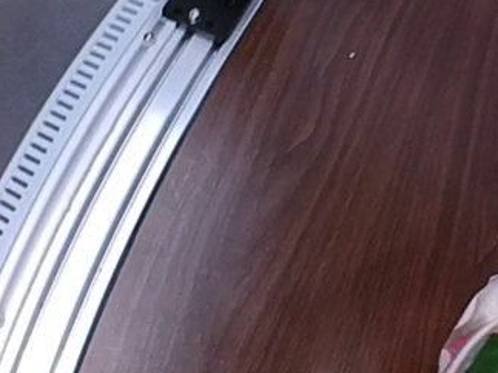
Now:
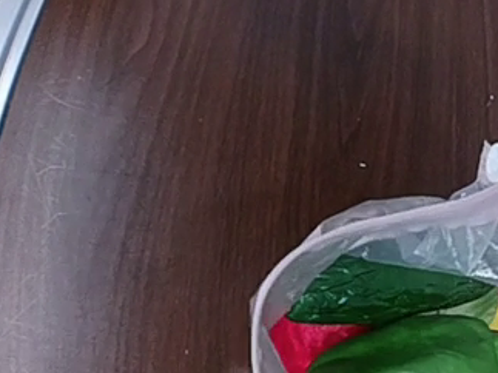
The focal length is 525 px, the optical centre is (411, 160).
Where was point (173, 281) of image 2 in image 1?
[301, 359]
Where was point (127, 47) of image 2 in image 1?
[292, 135]
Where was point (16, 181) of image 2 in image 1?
[167, 235]
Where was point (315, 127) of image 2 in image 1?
[455, 242]
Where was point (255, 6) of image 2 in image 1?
[415, 120]
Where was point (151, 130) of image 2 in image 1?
[305, 218]
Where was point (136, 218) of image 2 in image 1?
[278, 295]
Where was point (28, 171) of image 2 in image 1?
[180, 230]
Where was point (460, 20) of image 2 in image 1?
out of view
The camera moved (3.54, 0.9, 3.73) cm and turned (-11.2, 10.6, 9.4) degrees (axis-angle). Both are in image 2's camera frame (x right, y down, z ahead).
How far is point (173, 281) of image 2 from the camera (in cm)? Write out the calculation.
Same point in image 1: (301, 359)
Lens distortion: too large to triangulate
Estimated depth ≈ 33.2 cm
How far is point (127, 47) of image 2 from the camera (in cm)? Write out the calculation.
Same point in image 1: (292, 135)
Lens distortion: too large to triangulate
Estimated depth ≈ 36.1 cm
